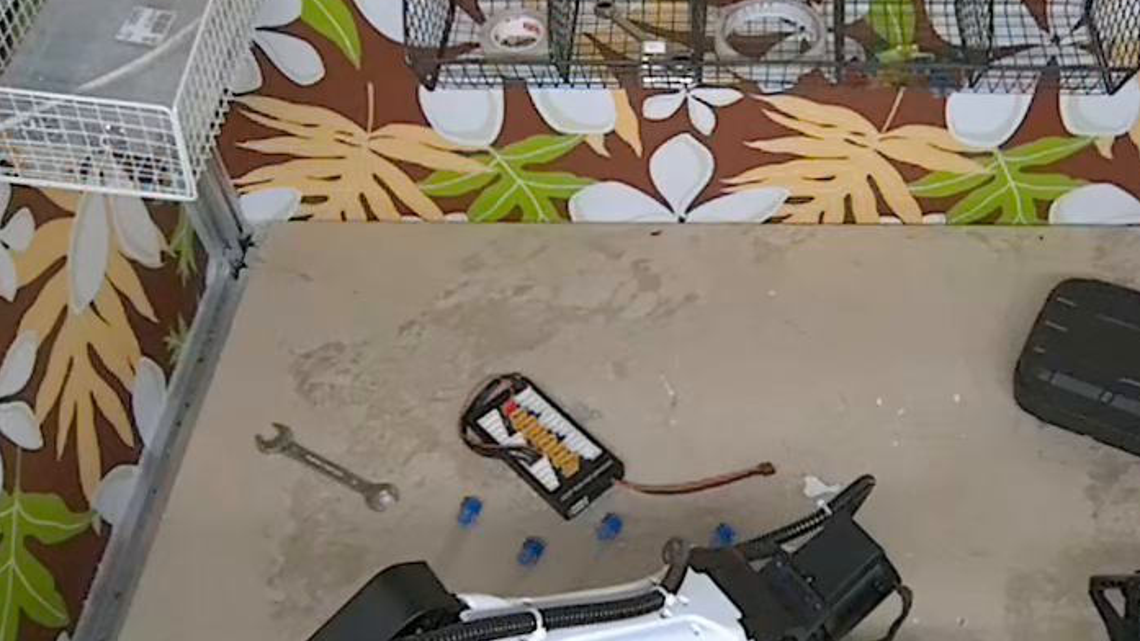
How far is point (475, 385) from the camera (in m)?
1.096
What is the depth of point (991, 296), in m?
1.186
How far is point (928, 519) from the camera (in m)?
1.024
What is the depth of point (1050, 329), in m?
1.071
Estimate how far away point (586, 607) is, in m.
0.574
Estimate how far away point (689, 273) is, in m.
1.207
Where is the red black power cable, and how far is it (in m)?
(769, 466), 1.044 m
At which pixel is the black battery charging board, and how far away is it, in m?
(578, 473), 1.034 m
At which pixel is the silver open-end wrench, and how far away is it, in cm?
(378, 494), 103.1 cm
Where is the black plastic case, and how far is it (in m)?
(1109, 367), 1.050 m
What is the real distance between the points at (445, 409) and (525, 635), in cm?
60.4
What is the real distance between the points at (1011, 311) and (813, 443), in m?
0.261
